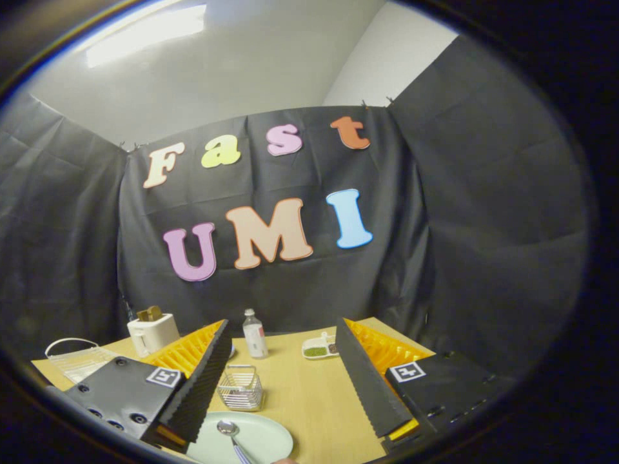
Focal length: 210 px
Work out how far the point at (450,235) is from the camera's viewpoint. (Unit: millimeters) Roughly is fine. Answer: 788 mm
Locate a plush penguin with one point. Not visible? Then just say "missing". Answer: missing
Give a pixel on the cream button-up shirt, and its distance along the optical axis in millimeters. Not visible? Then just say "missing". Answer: missing
